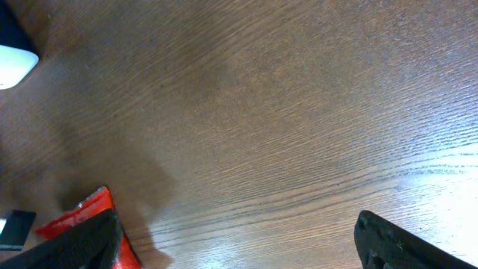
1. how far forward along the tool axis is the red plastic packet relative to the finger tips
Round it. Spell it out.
Eighteen centimetres
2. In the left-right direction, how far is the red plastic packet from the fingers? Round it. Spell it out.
Left by eighteen centimetres
